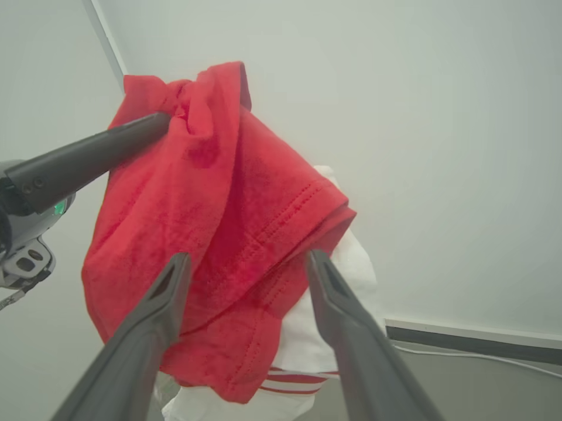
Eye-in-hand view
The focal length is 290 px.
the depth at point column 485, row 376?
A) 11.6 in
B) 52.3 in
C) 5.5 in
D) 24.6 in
D
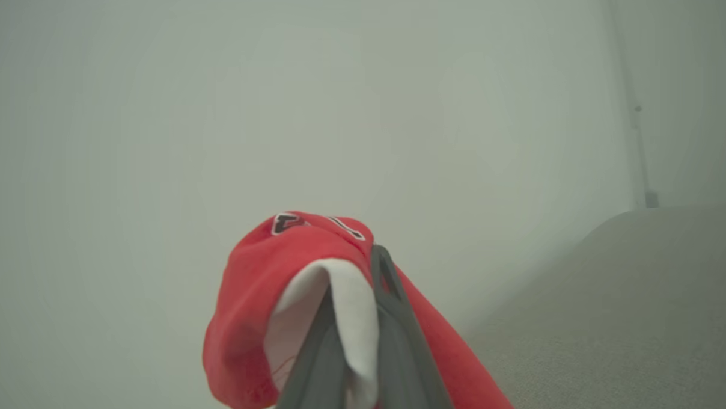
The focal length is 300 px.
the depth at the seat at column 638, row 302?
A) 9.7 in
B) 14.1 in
B
